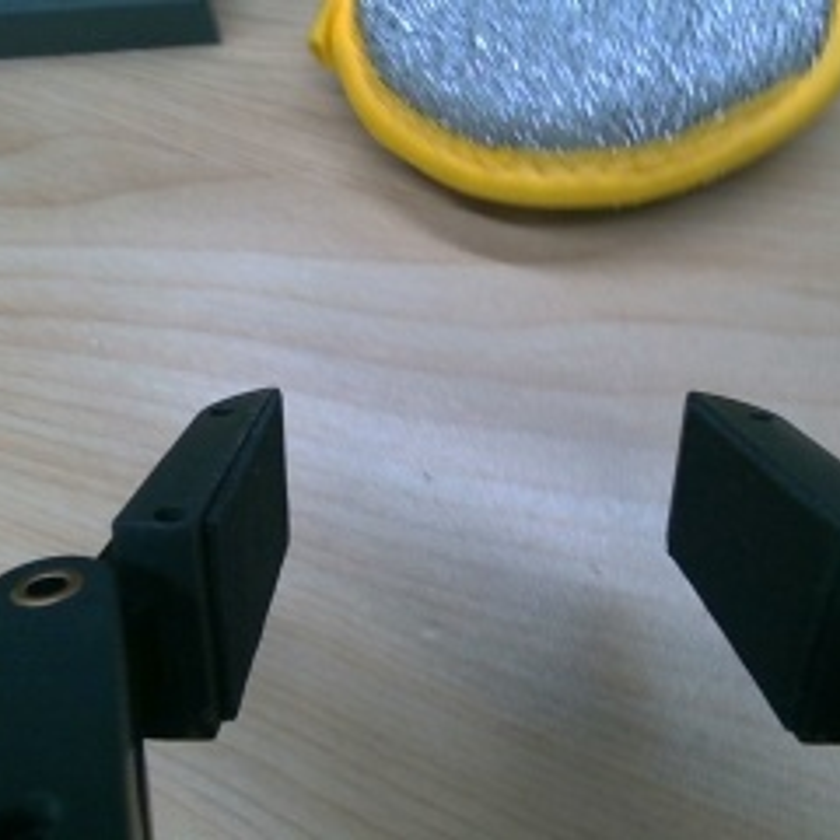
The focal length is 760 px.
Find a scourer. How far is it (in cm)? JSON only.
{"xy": [561, 103], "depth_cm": 14.7}
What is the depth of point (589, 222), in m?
0.17
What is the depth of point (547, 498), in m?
0.14
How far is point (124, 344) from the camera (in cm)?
15.8
